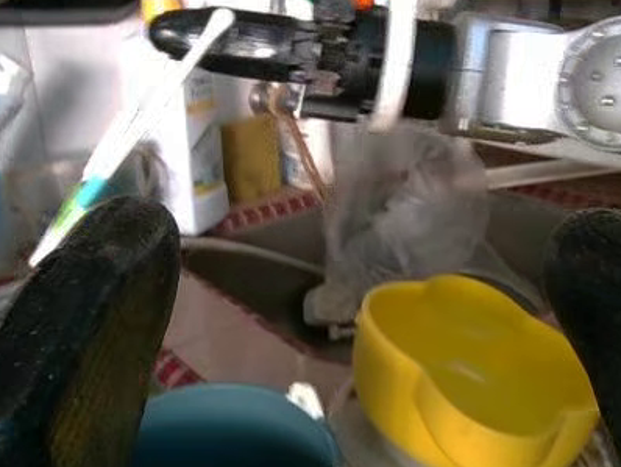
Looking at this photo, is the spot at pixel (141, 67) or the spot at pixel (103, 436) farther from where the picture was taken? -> Of the two, the spot at pixel (141, 67) and the spot at pixel (103, 436), the farther is the spot at pixel (141, 67).
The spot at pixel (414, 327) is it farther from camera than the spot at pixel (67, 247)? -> Yes.
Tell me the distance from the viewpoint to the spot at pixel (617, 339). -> The picture puts the spot at pixel (617, 339) at a depth of 0.083 meters.
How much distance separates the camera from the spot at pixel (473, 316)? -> The spot at pixel (473, 316) is at a depth of 0.338 meters.
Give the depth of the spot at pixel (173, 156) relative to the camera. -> Along the camera's viewing axis, the spot at pixel (173, 156) is 0.597 meters out.
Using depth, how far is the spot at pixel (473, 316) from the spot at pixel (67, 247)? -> Measured in 3D, the distance from the spot at pixel (473, 316) to the spot at pixel (67, 247) is 0.287 meters.
